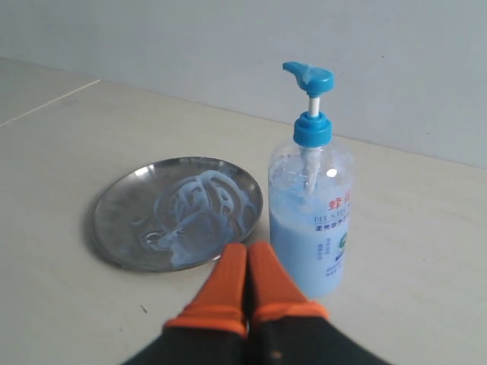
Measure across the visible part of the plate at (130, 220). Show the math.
Physical size ~ 26.2 cm
Edge pixels: (91, 231), (262, 197)
Size in pixels = sqrt((262 - 91)**2 + (231 - 197)**2) = 174 px
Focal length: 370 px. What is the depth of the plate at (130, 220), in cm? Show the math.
Distance = focal length * physical size / size in pixels = 370 * 26.2 / 174 = 55.7 cm
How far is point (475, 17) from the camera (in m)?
0.528
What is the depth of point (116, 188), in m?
0.636
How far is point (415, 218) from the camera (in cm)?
54.9
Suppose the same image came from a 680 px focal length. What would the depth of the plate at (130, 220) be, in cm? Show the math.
Distance = focal length * physical size / size in pixels = 680 * 26.2 / 174 = 102.4 cm
